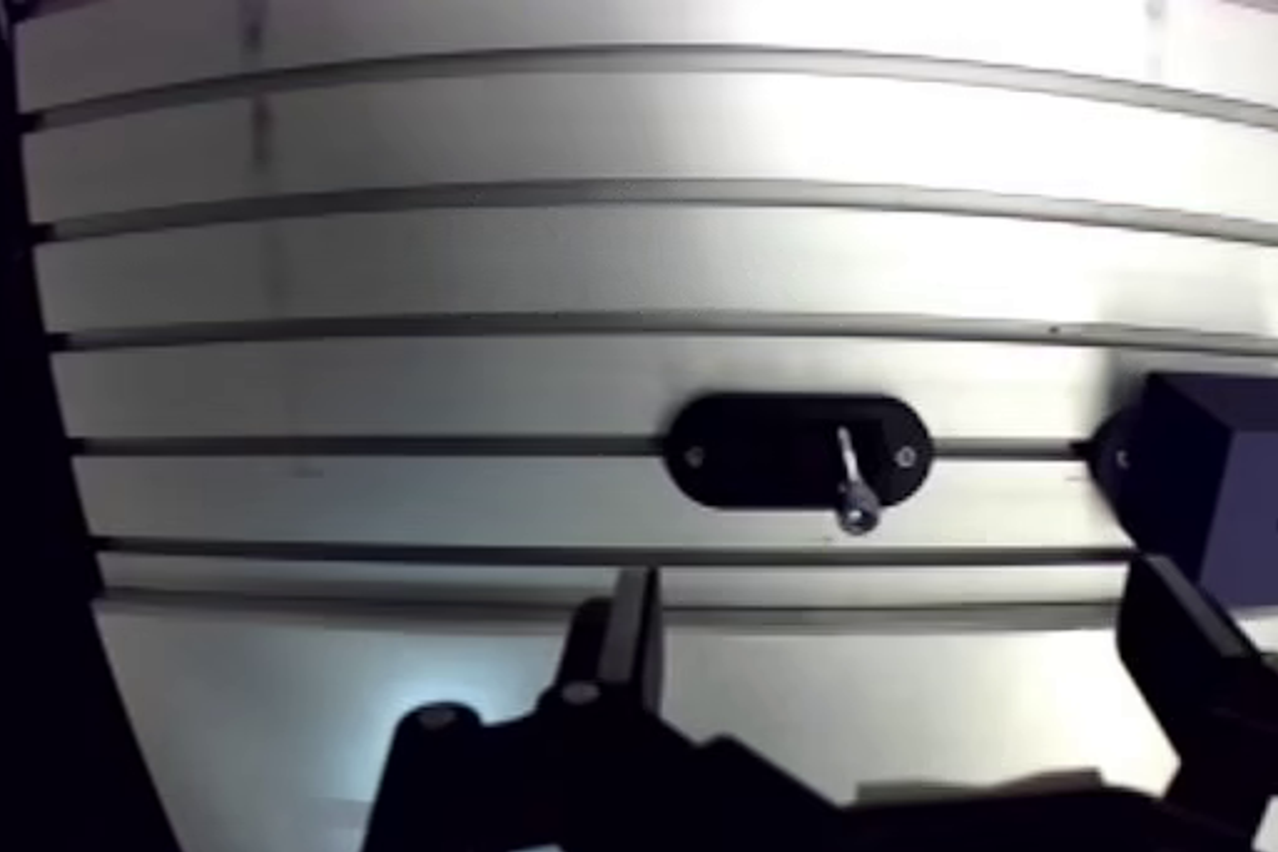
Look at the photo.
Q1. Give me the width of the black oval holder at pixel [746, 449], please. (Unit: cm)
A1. roughly 4 centimetres

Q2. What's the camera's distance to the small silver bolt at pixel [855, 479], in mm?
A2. Somewhere near 344 millimetres.

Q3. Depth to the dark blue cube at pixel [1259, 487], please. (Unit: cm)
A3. It's 32 centimetres away.

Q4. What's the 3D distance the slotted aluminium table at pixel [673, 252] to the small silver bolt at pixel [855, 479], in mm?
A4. Looks like 107 millimetres.

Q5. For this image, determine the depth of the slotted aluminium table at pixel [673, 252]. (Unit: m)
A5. Around 0.35 metres.

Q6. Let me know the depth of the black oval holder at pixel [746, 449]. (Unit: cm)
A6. I'd say 36 centimetres.

